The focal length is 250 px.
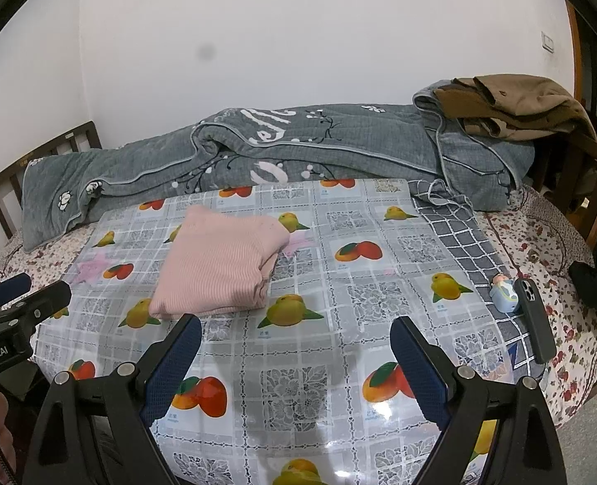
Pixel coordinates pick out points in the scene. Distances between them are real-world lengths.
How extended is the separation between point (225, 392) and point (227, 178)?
50.9cm

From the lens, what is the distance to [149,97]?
2.817ft

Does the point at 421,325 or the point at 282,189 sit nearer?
the point at 421,325

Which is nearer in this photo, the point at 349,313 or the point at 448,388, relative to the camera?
the point at 448,388

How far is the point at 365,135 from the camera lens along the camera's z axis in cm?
59.9

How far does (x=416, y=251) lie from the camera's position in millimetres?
426

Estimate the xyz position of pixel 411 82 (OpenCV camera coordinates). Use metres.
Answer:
(0.429, -0.613, 0.760)

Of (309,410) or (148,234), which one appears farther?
(148,234)

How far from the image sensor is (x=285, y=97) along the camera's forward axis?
33.56 inches

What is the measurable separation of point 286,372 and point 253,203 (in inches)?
15.67

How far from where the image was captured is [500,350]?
0.789 ft

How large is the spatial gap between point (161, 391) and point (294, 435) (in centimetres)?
22.9

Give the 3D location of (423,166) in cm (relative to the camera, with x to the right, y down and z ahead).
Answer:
(31.6, -19.3, 57.1)

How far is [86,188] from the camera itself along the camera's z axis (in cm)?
56.2

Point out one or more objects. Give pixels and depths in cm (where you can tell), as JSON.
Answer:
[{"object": "fruit-print sheet", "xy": [291, 396], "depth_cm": 25.2}, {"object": "phone", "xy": [535, 318]}]

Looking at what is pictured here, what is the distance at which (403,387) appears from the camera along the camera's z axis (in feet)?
0.803

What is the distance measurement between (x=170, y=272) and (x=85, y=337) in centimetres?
21.5

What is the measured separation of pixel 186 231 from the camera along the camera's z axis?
469 mm
